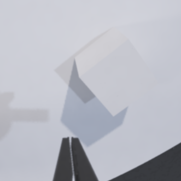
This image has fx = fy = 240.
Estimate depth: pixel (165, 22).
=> Around 213 millimetres.
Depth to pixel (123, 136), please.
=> Around 266 millimetres.
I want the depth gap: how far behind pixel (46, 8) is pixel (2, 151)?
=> Around 62 millimetres.
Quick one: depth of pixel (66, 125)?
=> Around 249 millimetres.
